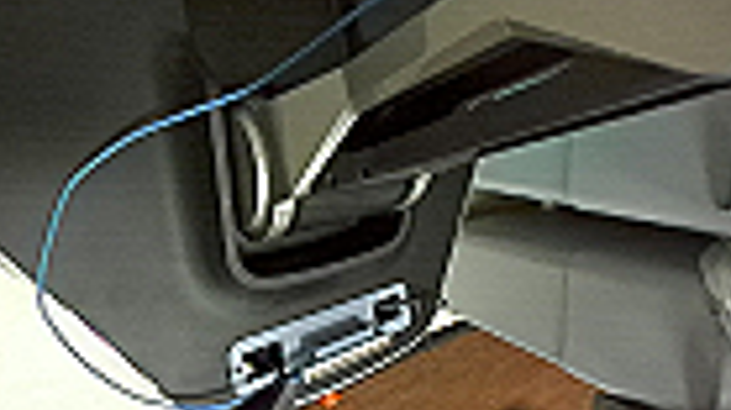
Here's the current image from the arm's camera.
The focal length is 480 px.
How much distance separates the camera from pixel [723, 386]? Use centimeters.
~62.3 cm
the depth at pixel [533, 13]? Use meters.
~0.172 m
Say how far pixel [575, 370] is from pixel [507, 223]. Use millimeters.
~296 mm
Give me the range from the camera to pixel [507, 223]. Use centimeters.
~97.3 cm
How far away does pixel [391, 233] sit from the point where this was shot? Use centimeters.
~53.5 cm
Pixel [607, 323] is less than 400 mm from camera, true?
no
